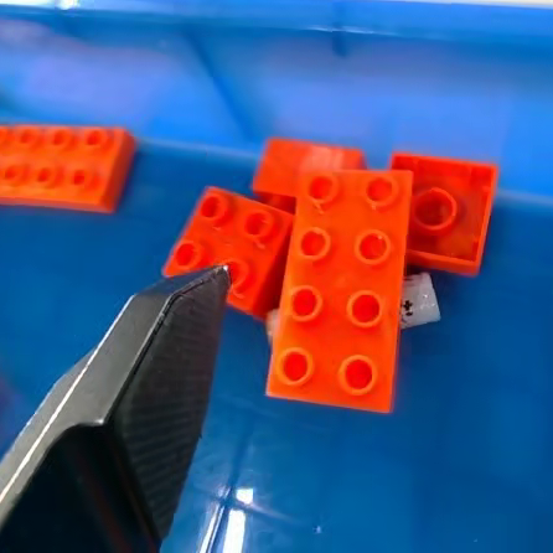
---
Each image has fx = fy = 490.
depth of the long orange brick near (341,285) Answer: 11.8 centimeters
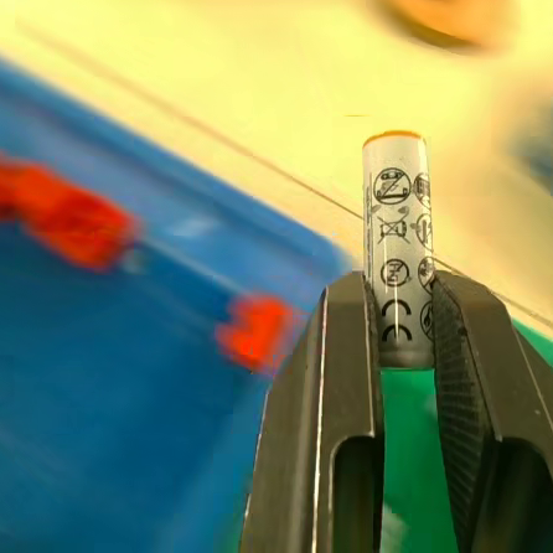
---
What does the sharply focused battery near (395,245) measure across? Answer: 1.4 centimeters
